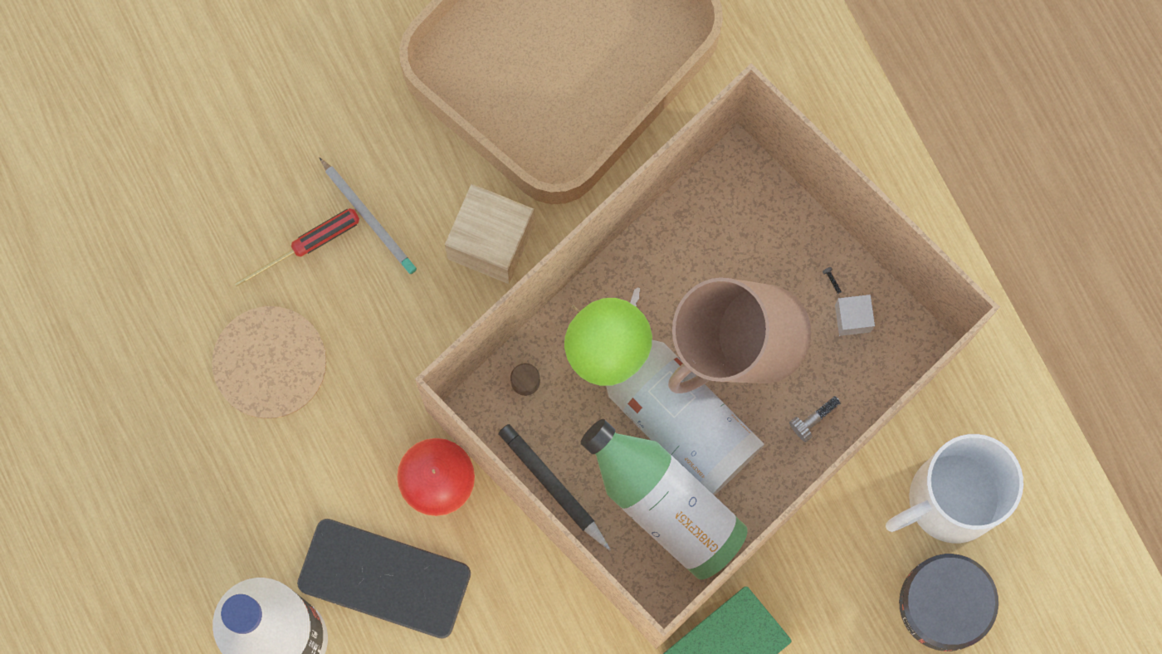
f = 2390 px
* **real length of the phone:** 15 cm
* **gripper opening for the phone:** 7 cm
